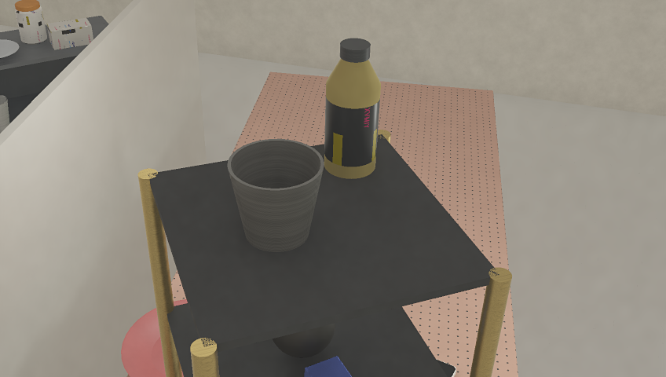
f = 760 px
(1) Now find how far the bottle at (352, 112) is from the cup at (276, 208). Tell me briefly.
Solution: It's about 0.15 m.
(2) Compute the depth of the bottle at (352, 112) in camera coordinates. Tell me briefly.
Solution: Somewhere near 0.76 m.
(3) What's farther from the viewpoint: the surface at (315, 141) or the cup at (276, 208)? Tell me briefly.
Solution: Farther: the surface at (315, 141)
(4) What's the depth to the surface at (146, 318)? Tell me briefly.
Solution: Depth: 1.42 m.
(5) Looking at this photo, what's the depth of the surface at (108, 305)? Tell me briefly.
Solution: Approximately 1.83 m.
